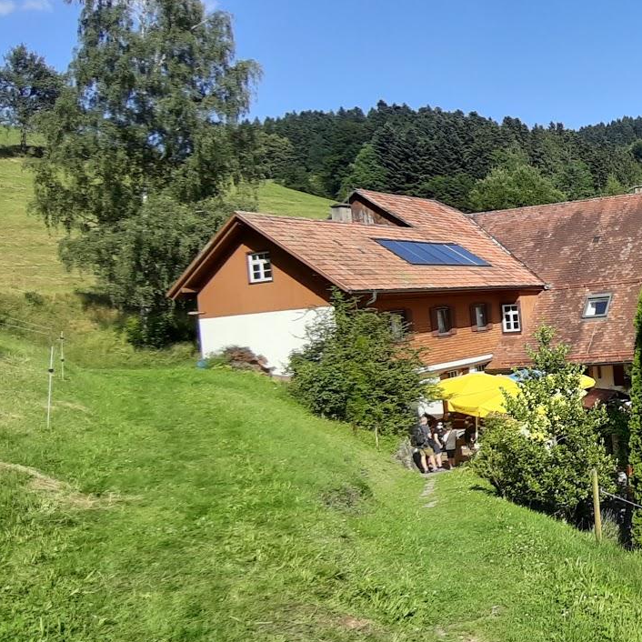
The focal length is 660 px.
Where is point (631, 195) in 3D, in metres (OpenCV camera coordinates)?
(13.45, -5.45, 28.54)

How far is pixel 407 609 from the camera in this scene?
6.43 meters

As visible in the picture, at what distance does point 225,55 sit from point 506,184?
34.1 metres

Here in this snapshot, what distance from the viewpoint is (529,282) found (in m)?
25.8

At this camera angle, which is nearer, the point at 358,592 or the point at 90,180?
the point at 358,592

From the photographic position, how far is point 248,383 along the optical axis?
755 inches

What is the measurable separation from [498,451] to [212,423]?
5461mm

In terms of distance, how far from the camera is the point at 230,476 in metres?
9.68

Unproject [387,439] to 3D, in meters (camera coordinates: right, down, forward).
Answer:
(1.65, 2.92, 16.35)

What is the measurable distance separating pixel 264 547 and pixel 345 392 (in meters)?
9.93

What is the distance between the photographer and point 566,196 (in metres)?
66.5

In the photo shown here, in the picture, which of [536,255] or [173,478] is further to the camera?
[536,255]

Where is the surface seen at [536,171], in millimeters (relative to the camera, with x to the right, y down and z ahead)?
(19737, -13670, 60188)

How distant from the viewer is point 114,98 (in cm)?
2627

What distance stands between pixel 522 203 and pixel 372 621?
5257 cm

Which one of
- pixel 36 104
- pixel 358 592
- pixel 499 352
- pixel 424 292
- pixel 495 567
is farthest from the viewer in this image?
pixel 36 104

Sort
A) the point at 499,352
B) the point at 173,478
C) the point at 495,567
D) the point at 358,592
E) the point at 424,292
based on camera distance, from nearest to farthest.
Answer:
1. the point at 358,592
2. the point at 495,567
3. the point at 173,478
4. the point at 424,292
5. the point at 499,352

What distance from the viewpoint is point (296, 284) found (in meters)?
20.1

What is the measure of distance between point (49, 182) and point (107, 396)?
615 inches

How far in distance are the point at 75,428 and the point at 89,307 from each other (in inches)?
779

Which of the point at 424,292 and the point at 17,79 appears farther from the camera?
the point at 17,79

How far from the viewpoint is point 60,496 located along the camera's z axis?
7.91 meters

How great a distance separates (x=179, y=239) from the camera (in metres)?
25.5
